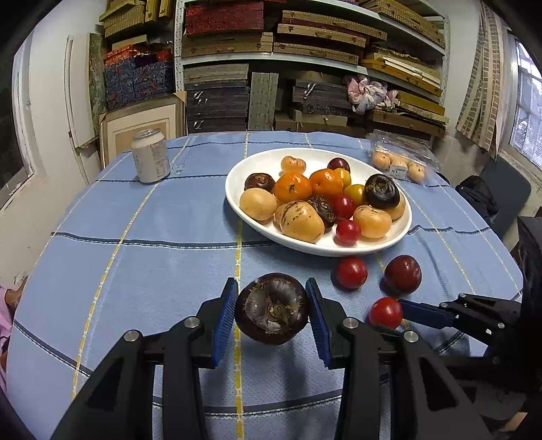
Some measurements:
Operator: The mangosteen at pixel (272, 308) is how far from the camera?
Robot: Its depth is about 10.2 centimeters.
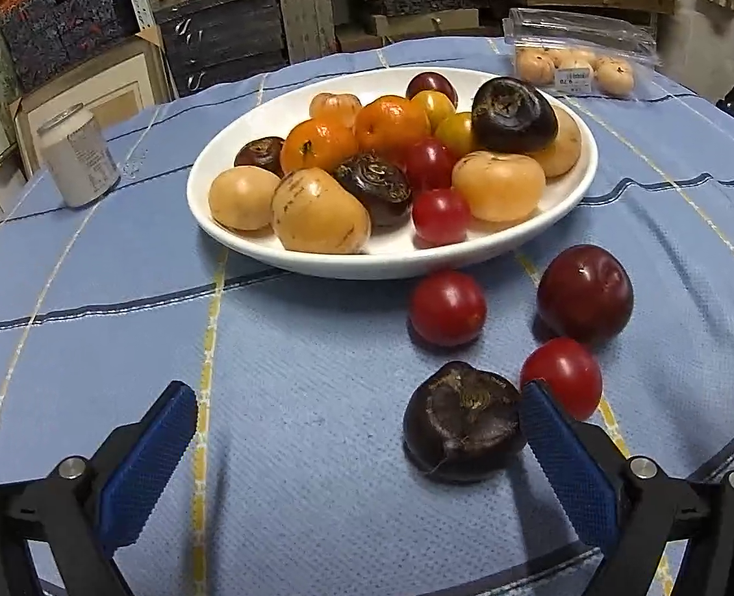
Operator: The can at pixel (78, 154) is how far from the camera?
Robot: Its depth is about 27.5 centimeters.
